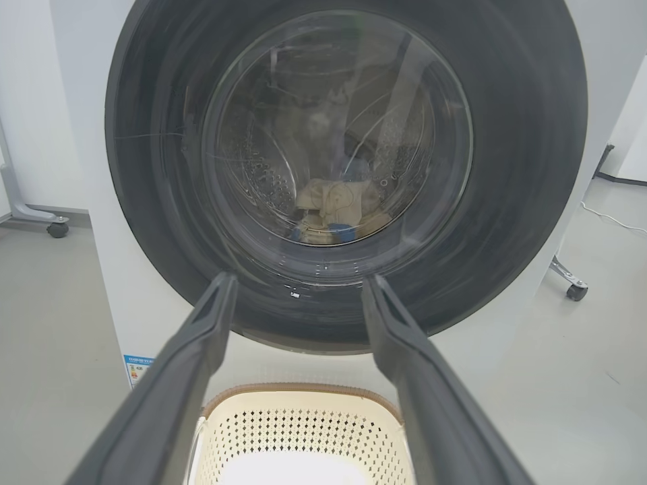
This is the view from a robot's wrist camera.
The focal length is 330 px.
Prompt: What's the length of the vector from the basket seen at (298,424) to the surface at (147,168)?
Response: 44.5 cm

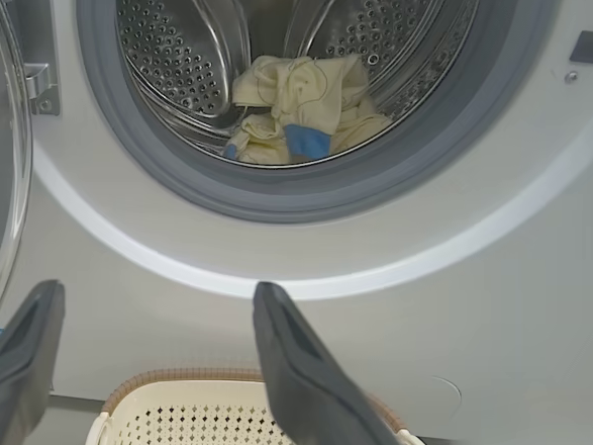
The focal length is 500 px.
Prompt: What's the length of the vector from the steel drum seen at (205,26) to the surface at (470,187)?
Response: 37.2 cm

